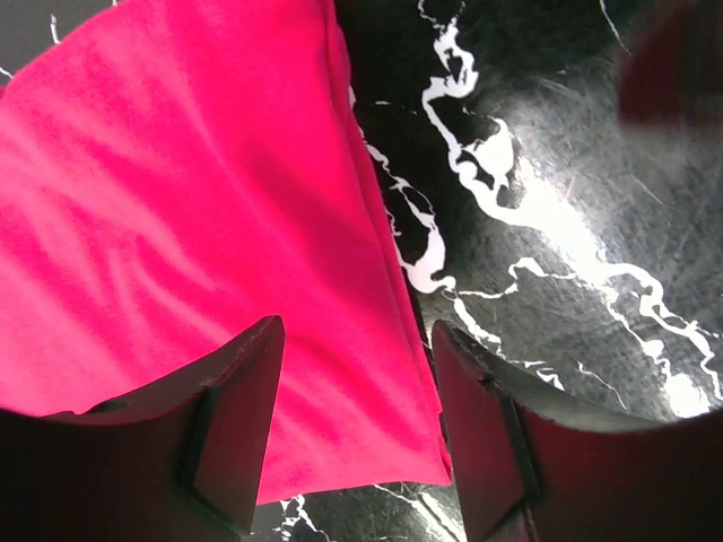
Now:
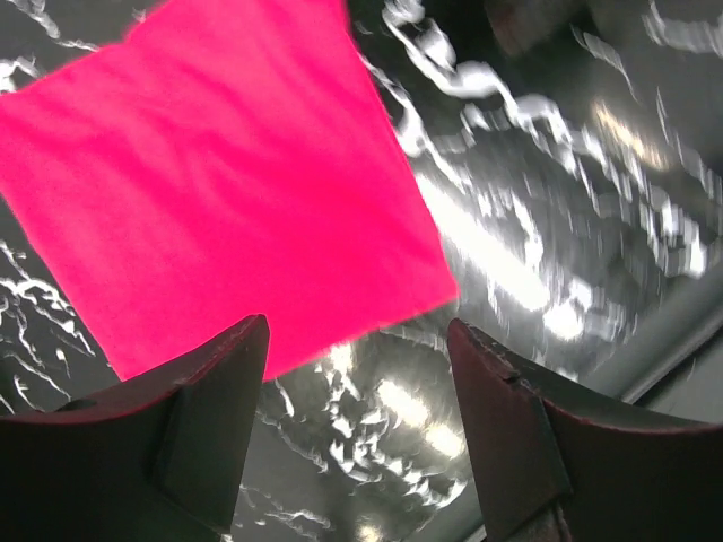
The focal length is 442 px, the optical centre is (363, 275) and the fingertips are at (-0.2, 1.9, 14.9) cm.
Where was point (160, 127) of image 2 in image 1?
[69, 214]
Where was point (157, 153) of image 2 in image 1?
[66, 247]
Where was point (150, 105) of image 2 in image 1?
[53, 185]
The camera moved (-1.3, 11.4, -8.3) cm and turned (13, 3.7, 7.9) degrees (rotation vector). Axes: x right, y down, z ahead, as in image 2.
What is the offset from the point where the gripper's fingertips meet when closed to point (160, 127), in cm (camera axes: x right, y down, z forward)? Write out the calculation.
Match in image 1: (69, 214)
Lens distortion: small
Corrected for the turn = (69, 214) rotated by (-13, -3.7, -7.9) degrees = (25, 359)
Shift in y = 359 - 127 = 232 px
Pixels from centre = 359 - 275 = 84 px
Depth = (focal length * move down - pixels from centre * move ahead) / shift = (442 * 11.4 - 84 * (-8.3)) / 232 = (5038.8 - (-697.2)) / 232 = 5736 / 232 = 24.7 cm
Right of the camera = (x - centre x) * depth / focal length = (160 - 363) * 24.7 / 442 = -11.3 cm
Down from the camera = (y - centre y) * depth / focal length = (127 - 275) * 24.7 / 442 = -8.3 cm
Offset = (right, down, depth) - fingertips = (-11.3, -8.3, 24.7) - (-0.2, 1.9, 14.9) = (-11.1, -10.2, 9.8) cm
Between the fingers? no
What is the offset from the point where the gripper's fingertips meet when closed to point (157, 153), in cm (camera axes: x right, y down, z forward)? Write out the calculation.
Match in image 1: (66, 247)
Lens distortion: small
Corrected for the turn = (66, 247) rotated by (-13, -3.7, -7.9) degrees = (21, 395)
Shift in y = 395 - 153 = 242 px
Pixels from centre = 395 - 275 = 120 px
Depth = (focal length * move down - pixels from centre * move ahead) / shift = (442 * 11.4 - 120 * (-8.3)) / 242 = (5038.8 - (-996)) / 242 = 6034.8 / 242 = 24.9 cm
Right of the camera ~ -11.8 cm
Down from the camera ~ -7.0 cm
Offset = (right, down, depth) - fingertips = (-11.8, -7.0, 24.9) - (-0.2, 1.9, 14.9) = (-11.6, -8.9, 10.0) cm
Between the fingers? no
